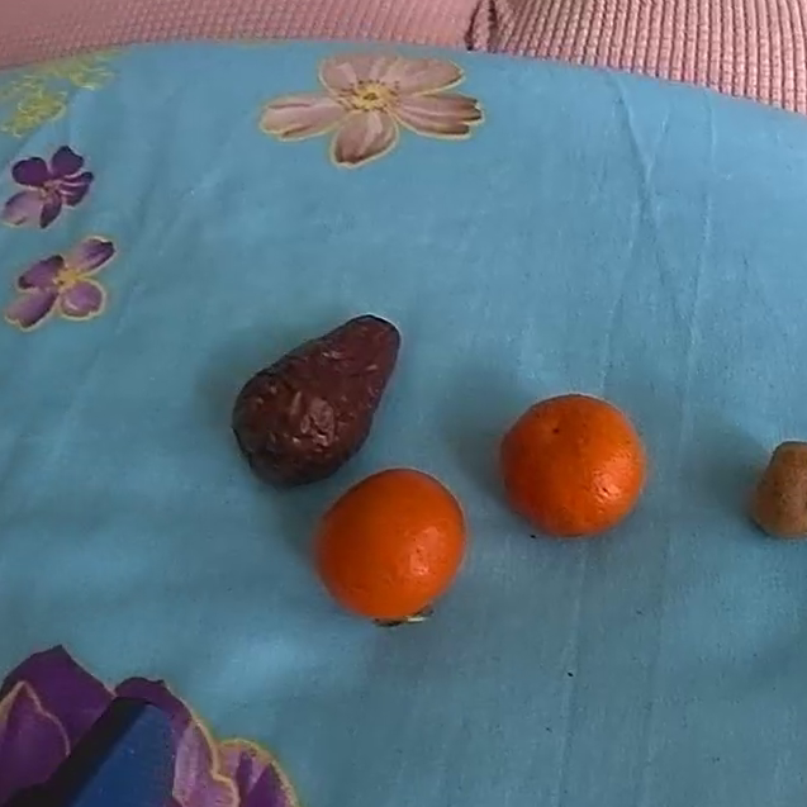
If this photo were printed as a transparency, would the small brown fruit at <797, 487> appear on the left or right when viewed face-down?

Left.

Working left-to-right across the frame, which of the small brown fruit at <797, 487> and the dark wrinkled fruit at <316, 400> gets handled last, the small brown fruit at <797, 487> or the dark wrinkled fruit at <316, 400>?

The small brown fruit.

